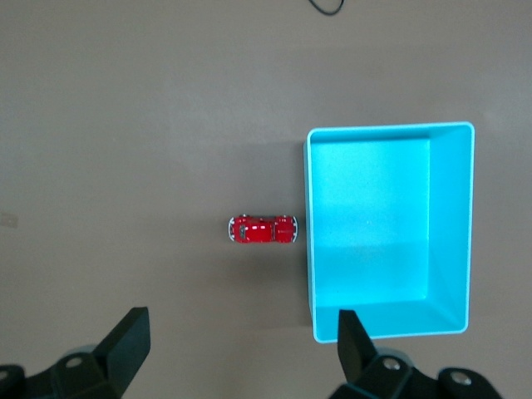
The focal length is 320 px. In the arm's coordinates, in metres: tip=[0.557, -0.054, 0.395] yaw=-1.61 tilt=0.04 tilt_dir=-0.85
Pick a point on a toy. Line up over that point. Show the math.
Toy: pixel (248, 229)
Where the gripper would land: (253, 214)
Offset right in the image ≈ -0.008 m
Offset up in the image ≈ -0.018 m
Image right, in the arm's axes = (cos(yaw), sin(yaw)) = (cos(-1.61), sin(-1.61)) = (-0.039, -0.999)
Image up, in the arm's axes = (-sin(yaw), cos(yaw)) = (0.999, -0.039)
Move = offset right · image right + offset up · image up = -0.008 · (-0.039, -0.999) + (-0.018) · (0.999, -0.039) = (-0.018, 0.009) m
New position = tip + move = (0.557, -0.054) + (-0.018, 0.009) = (0.539, -0.045) m
Length of the move = √((-0.018)² + 0.009²) = 0.02012 m
Lined up already (within 0.02 m)? 0.02012 ≥ 0.02, so no
